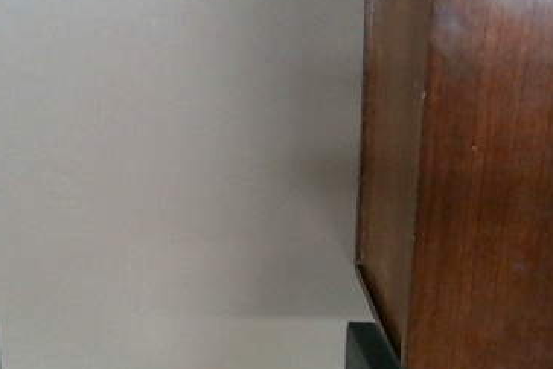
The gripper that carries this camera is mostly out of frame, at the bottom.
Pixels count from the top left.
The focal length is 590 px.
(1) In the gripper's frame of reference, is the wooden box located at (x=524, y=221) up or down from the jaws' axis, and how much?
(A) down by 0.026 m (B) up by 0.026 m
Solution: A
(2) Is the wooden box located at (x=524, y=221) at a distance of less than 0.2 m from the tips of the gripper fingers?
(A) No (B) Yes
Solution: A
